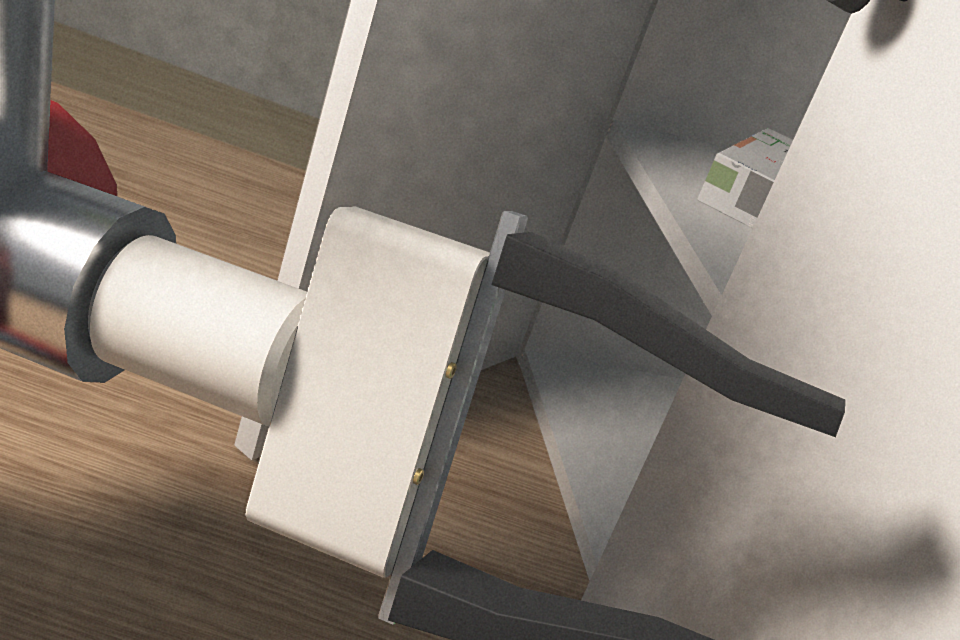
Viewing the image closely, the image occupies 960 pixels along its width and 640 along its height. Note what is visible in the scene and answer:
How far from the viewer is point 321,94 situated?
3.459 metres

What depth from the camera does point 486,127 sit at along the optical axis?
65.4 cm

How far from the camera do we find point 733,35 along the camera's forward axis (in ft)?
2.392

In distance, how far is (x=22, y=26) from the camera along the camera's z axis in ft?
1.201

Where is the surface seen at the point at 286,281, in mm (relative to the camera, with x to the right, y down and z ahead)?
(-94, -19, 608)

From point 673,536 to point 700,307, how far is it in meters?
0.307

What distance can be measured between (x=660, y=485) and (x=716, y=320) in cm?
8.0

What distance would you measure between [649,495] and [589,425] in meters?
0.195

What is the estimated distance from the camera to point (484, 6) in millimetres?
596

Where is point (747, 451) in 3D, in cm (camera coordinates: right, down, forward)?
(10.6, 5.2, 49.7)

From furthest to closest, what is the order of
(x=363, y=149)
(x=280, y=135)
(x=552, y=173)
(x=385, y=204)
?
(x=280, y=135), (x=552, y=173), (x=385, y=204), (x=363, y=149)

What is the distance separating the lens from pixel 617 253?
2.610 feet

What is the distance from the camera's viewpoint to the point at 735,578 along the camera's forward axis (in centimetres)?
48.8

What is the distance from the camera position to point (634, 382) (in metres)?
0.832

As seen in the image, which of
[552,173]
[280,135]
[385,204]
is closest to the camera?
[385,204]

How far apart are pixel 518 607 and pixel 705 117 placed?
45.0 centimetres

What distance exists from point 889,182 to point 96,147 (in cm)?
28.0

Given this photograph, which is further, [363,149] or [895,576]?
[363,149]

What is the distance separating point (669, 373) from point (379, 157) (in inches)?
13.02

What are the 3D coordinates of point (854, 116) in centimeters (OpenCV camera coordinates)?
(13.9, -7.6, 46.7)

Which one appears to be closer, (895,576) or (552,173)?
(895,576)

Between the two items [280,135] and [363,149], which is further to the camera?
[280,135]

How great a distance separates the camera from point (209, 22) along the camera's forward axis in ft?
11.249
